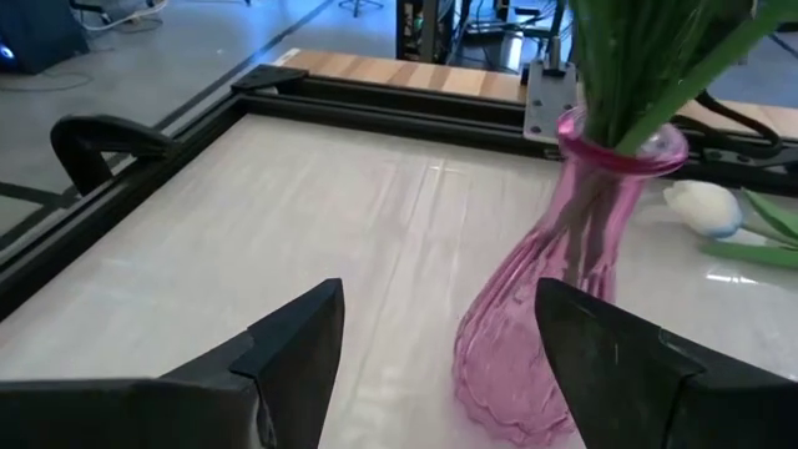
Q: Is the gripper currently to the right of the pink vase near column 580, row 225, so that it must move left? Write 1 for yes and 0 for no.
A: 0
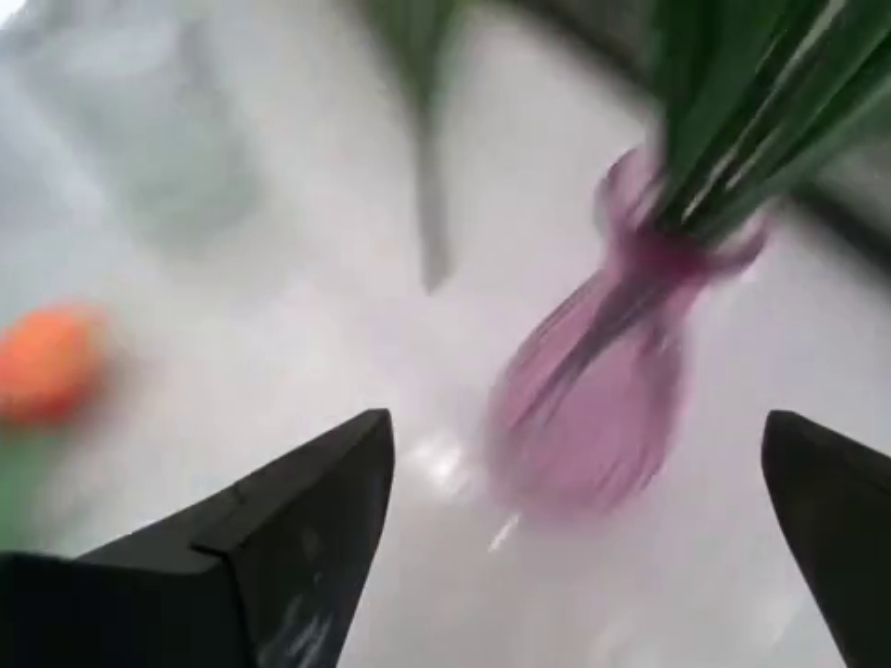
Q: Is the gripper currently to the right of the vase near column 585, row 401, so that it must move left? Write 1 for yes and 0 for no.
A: 0
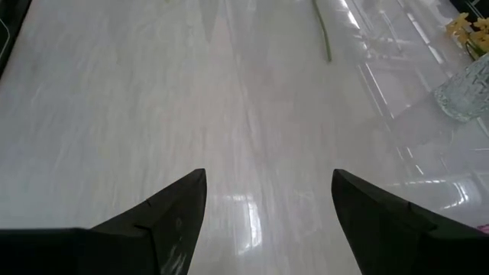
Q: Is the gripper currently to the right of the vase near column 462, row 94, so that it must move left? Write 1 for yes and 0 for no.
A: 0
